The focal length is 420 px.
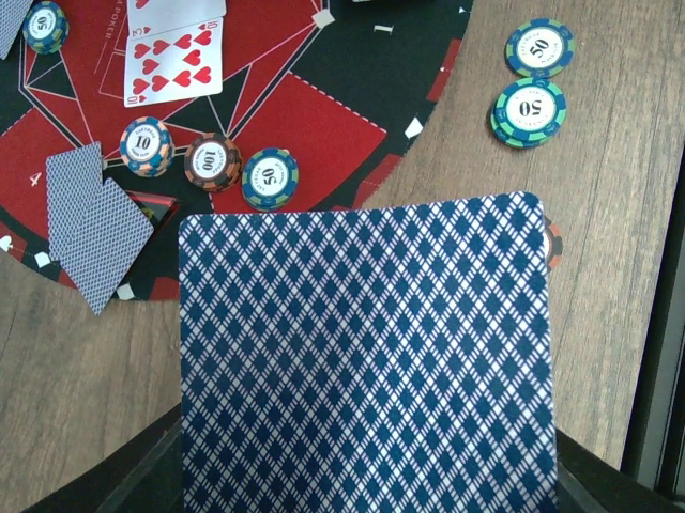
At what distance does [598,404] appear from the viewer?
0.777 ft

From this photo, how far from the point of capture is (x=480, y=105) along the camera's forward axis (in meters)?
0.269

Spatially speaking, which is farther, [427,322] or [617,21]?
[617,21]

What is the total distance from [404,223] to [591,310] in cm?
22.3

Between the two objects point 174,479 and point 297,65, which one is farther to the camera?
point 297,65

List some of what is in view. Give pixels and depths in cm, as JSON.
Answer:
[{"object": "mat", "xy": [310, 128], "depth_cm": 29.1}]

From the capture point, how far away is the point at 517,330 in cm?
6.0

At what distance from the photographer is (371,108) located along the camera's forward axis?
282 millimetres

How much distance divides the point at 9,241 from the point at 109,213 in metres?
0.112

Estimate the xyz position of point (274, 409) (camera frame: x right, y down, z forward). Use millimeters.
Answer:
(-12, 24, 67)

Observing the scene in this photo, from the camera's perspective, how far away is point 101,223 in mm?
309

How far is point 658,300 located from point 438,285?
240 millimetres

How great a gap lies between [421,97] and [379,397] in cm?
25.1

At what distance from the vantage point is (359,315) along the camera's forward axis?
66 mm

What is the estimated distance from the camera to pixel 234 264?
0.071 meters

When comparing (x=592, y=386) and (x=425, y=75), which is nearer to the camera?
(x=592, y=386)

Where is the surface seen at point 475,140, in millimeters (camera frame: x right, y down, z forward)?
(82, -76, 267)

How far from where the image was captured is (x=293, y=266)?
0.070 meters
